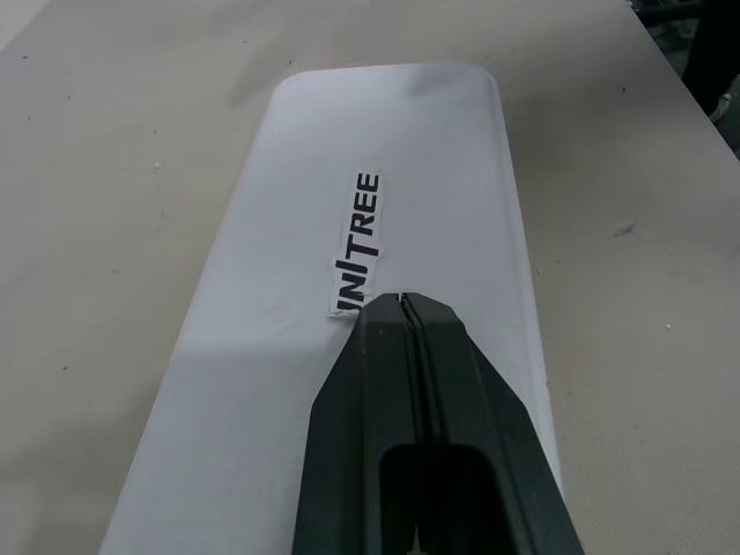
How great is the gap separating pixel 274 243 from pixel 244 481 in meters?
0.06

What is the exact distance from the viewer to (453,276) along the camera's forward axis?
0.10 meters

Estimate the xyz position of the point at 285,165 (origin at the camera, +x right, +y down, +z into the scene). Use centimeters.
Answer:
(-2.6, -3.5, 14.0)

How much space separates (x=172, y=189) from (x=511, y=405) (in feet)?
0.54

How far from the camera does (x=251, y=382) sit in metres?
0.10

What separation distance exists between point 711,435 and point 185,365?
122 millimetres

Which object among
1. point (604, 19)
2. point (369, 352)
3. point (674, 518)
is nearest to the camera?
point (369, 352)

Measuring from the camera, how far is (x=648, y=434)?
0.10m

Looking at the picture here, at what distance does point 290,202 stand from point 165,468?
0.07m

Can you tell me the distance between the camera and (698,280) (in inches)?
4.97

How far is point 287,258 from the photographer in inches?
4.52

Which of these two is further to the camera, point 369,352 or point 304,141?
point 304,141

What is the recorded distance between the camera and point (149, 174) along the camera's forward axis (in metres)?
0.20

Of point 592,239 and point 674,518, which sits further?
point 592,239

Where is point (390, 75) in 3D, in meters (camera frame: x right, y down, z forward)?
(0.007, -0.072, 0.158)

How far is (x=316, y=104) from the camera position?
6.19 inches

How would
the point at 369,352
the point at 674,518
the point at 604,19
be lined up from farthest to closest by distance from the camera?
the point at 604,19
the point at 674,518
the point at 369,352

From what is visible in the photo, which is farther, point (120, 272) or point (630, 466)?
point (120, 272)

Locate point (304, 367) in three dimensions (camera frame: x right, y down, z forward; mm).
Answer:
(-14, 18, 97)

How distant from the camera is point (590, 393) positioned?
0.358 ft

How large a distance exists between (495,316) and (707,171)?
0.362 ft

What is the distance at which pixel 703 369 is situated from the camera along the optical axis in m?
0.11

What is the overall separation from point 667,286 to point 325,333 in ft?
0.32
